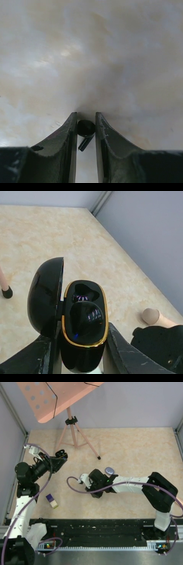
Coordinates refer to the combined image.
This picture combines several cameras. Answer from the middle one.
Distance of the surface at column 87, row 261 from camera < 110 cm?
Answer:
Yep
